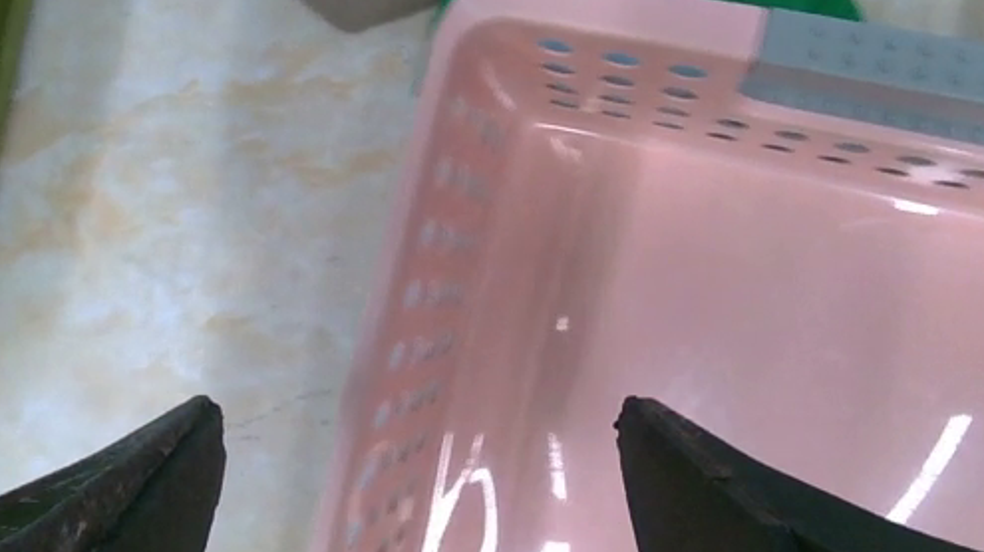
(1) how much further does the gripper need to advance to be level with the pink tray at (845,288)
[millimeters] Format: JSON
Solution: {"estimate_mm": 71}
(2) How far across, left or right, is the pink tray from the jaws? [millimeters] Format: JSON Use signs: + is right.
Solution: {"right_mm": 123}
